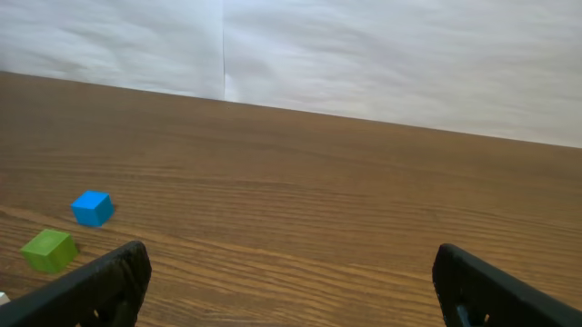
[INFO] the green cube @ [50, 250] depth from viewpoint: 25.8 centimetres
[INFO] the blue cube @ [92, 208] depth value: 31.1 centimetres
[INFO] depth of the spot at pixel [329, 296]: 27.3 centimetres
[INFO] the spot at pixel [262, 206] range from camera: 37.4 centimetres
